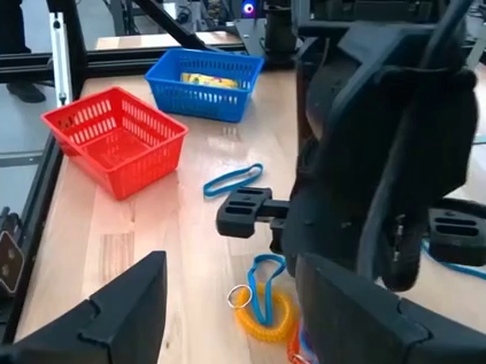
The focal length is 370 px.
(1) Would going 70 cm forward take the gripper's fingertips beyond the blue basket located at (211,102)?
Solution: yes
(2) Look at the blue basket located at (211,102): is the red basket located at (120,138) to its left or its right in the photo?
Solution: left
